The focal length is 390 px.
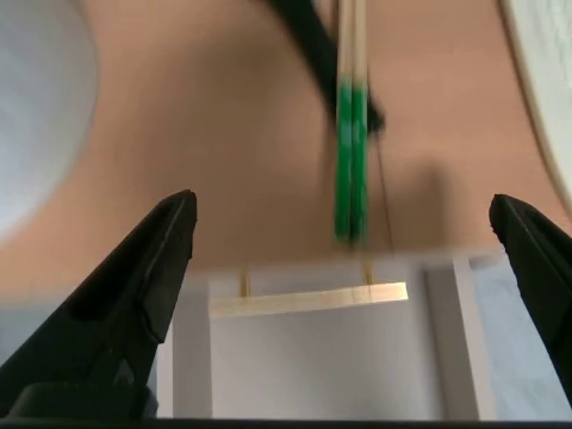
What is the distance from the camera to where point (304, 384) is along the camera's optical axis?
53.0 centimetres

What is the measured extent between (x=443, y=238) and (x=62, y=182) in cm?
16.8

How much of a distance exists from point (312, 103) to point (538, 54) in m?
0.105

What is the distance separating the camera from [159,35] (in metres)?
0.204

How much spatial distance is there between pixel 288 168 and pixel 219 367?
1.464 feet

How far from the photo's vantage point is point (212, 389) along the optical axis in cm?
54.2

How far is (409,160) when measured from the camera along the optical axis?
169 millimetres

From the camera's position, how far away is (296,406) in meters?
0.527

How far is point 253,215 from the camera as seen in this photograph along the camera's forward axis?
169 millimetres

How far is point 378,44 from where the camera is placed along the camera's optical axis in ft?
0.622

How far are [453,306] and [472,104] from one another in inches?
12.97

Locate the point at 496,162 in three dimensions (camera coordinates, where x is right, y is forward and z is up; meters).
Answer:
(0.092, 0.164, 0.023)

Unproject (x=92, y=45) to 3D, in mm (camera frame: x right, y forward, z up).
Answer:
(-94, 198, 82)

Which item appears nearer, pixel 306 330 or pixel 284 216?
pixel 284 216

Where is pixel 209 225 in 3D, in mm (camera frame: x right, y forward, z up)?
(-32, 170, -5)

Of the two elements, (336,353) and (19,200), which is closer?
(19,200)

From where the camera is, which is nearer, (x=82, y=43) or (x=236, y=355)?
(x=82, y=43)

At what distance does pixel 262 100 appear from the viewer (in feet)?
0.609

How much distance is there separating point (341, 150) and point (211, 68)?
81 mm

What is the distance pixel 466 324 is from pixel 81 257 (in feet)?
1.238

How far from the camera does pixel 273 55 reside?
19.3cm
